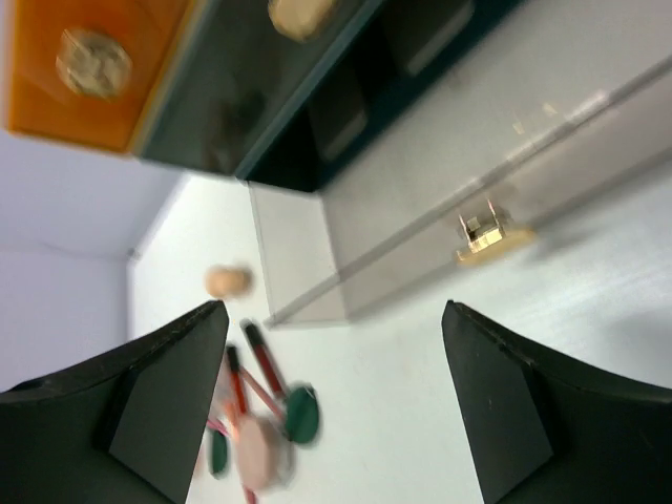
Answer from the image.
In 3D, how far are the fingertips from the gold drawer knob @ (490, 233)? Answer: Roughly 97 mm.
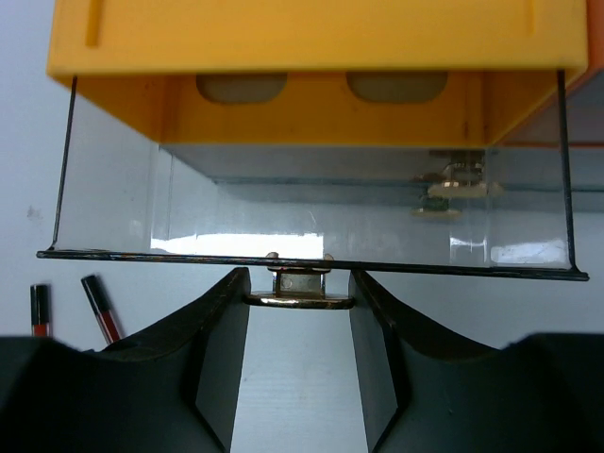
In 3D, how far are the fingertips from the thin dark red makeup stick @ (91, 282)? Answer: Roughly 280 mm.
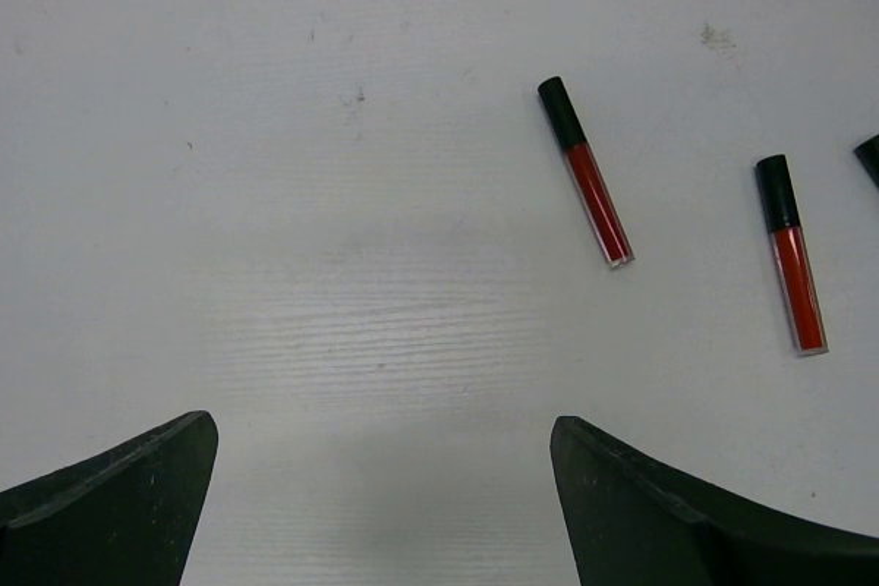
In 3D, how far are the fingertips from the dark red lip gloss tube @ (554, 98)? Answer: Roughly 223 mm.
